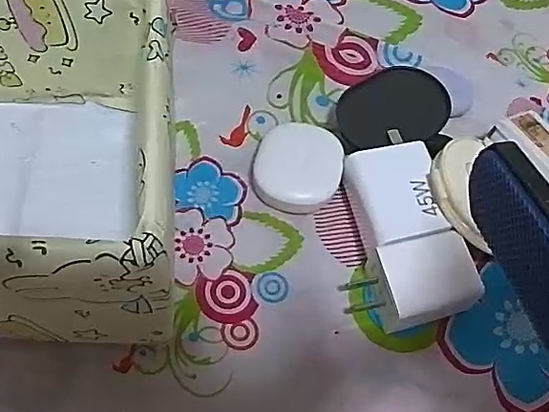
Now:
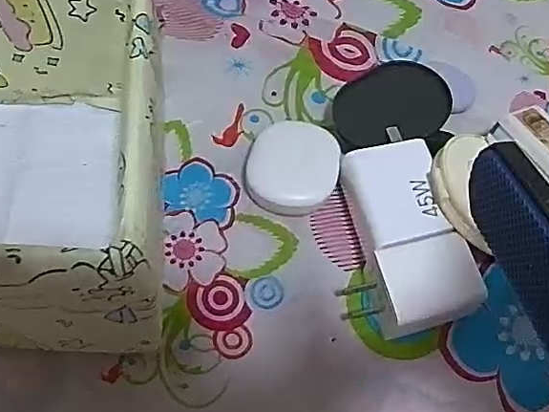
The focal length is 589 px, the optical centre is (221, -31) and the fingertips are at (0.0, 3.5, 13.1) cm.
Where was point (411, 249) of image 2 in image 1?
[411, 246]
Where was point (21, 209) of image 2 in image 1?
[33, 206]
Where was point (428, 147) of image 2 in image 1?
[427, 149]
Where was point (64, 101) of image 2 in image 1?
[76, 101]
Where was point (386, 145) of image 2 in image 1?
[387, 147]
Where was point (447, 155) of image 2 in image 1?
[446, 157]
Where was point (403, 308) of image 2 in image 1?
[403, 302]
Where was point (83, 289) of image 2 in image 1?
[104, 279]
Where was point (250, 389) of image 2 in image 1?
[256, 379]
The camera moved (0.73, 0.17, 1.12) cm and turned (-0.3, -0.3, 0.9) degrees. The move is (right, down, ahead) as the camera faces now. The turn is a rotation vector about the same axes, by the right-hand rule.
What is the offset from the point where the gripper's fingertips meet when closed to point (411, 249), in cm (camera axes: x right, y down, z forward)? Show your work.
In image 1: (411, 246)
Lens distortion: too large to triangulate
Depth ≈ 23.2 cm
Right of the camera ≈ 8.5 cm
Down from the camera ≈ 12.5 cm
From the fingertips = (right, down, depth) - fingertips = (8.5, 12.5, 23.2) - (0.0, 3.5, 13.1) = (8.5, 9.0, 10.1) cm
Is that point where the fingertips would close? no
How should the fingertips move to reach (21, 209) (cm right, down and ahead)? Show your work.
In image 1: (33, 206)
Lens distortion: too large to triangulate
Depth ≈ 26.4 cm
Right of the camera ≈ -10.0 cm
Down from the camera ≈ 11.9 cm
From the fingertips = (right, down, depth) - fingertips = (-10.0, 11.9, 26.4) - (0.0, 3.5, 13.1) = (-10.0, 8.4, 13.3) cm
Is that point where the fingertips would close? no
